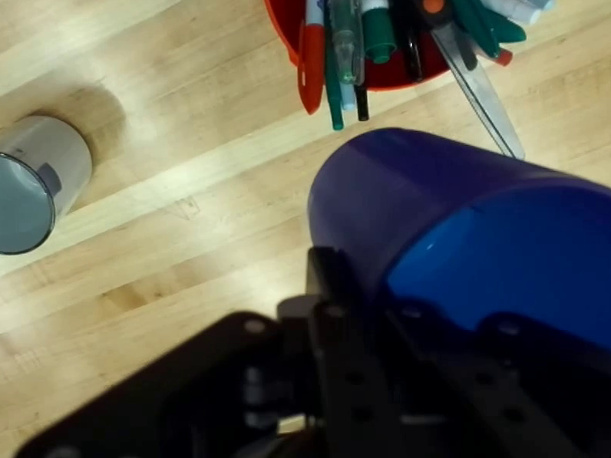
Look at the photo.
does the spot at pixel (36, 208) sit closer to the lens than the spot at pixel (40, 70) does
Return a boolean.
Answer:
true
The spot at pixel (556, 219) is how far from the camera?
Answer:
193mm
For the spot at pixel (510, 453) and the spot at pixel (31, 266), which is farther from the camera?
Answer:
the spot at pixel (31, 266)
